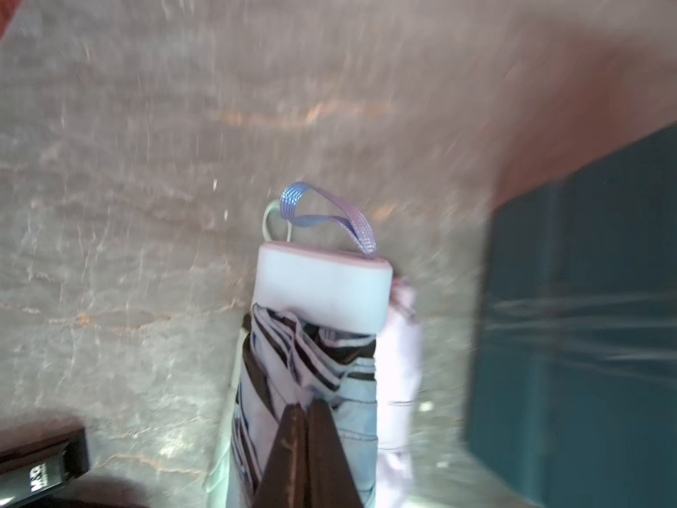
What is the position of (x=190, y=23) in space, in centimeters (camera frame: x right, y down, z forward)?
(-15.0, -21.9, 28.2)

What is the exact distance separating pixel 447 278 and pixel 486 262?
0.134 feet

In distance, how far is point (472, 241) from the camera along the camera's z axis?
297 millimetres

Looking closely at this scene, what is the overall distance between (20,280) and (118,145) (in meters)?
0.14

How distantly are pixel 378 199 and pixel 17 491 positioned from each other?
33.3 centimetres

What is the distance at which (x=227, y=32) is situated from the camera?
0.29 m

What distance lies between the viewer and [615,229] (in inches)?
7.15

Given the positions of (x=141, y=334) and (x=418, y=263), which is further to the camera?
(x=418, y=263)

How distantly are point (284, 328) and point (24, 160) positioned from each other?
31.3 centimetres

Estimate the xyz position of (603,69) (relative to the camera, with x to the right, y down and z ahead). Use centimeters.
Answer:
(28.6, -19.0, 35.5)

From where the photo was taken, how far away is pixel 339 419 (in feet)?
0.30

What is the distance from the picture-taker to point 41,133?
242mm

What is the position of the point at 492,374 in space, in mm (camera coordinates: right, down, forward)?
(117, 86, 245)

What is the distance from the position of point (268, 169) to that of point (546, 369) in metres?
0.25

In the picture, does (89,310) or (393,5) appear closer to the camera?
(89,310)

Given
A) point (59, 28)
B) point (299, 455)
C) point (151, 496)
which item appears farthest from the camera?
point (59, 28)

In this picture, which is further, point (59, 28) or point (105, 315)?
point (59, 28)

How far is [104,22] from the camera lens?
10.54 inches

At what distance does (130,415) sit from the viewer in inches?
8.79

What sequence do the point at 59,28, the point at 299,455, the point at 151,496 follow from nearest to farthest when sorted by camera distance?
the point at 299,455 → the point at 151,496 → the point at 59,28

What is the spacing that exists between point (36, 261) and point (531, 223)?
40.4 cm

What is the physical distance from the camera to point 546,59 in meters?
0.34

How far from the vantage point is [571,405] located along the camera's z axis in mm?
181
